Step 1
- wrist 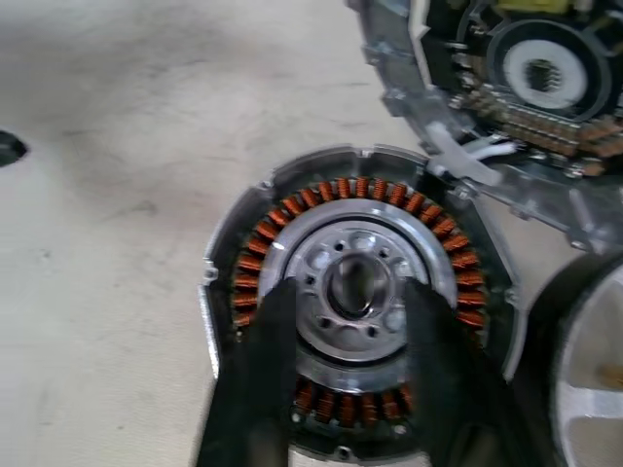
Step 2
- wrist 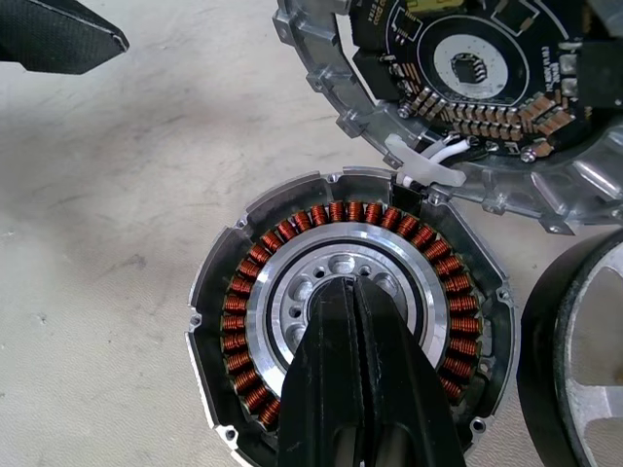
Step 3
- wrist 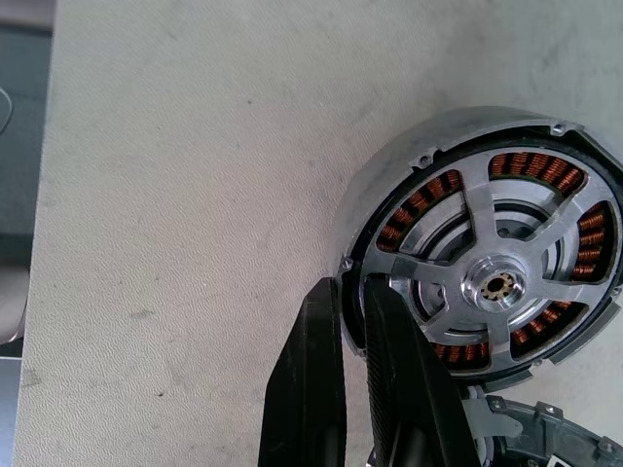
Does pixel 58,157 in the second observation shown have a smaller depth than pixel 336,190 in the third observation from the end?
no

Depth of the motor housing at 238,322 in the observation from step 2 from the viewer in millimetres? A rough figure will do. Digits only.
119

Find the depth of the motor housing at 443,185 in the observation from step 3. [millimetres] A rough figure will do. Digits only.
95

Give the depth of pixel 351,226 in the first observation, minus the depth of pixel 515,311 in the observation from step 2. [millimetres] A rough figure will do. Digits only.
22

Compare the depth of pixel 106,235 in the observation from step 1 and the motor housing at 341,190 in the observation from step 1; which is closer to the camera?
motor housing at 341,190 in the observation from step 1

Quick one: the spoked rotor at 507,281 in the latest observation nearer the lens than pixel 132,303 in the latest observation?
yes

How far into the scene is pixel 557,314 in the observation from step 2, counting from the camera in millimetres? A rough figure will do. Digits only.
89

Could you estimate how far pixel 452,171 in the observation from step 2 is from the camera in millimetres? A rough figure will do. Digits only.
103

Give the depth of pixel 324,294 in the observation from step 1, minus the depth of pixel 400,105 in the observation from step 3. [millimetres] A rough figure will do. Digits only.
-27

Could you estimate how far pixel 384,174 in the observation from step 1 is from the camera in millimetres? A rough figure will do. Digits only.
130

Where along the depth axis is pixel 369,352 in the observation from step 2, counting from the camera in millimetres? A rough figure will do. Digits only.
70

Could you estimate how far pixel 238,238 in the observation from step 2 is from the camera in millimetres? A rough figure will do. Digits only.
129

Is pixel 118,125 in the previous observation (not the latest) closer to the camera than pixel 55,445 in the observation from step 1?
no

